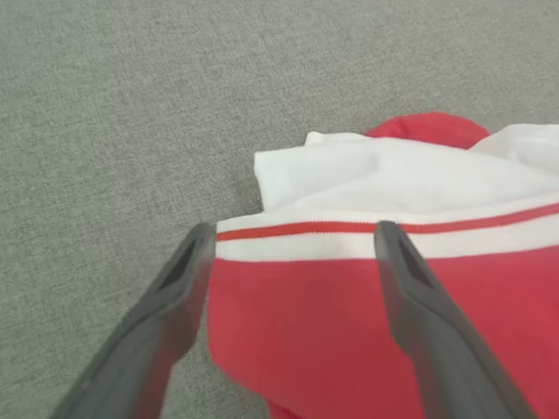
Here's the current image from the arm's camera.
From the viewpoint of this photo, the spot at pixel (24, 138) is 16 centimetres away.
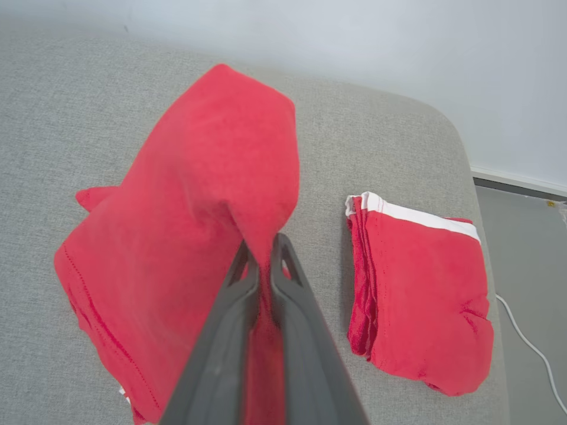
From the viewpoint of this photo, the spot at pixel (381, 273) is 23 centimetres away.
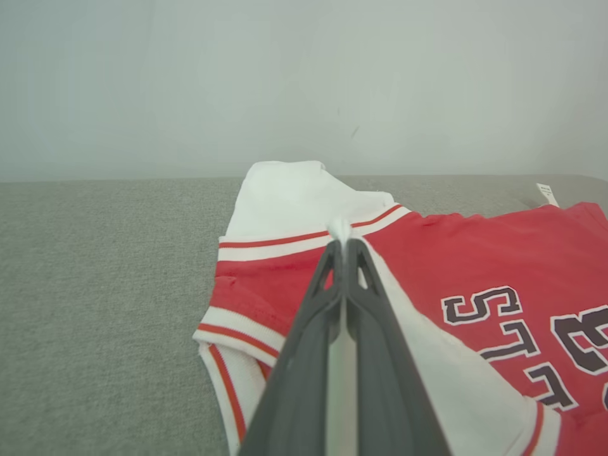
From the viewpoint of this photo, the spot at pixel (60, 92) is 38 centimetres away.
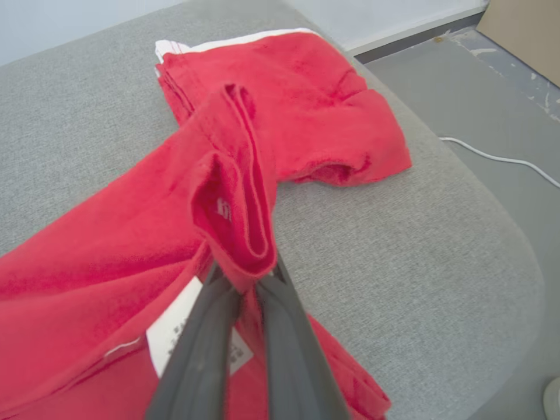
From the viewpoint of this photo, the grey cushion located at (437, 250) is 20 centimetres away.
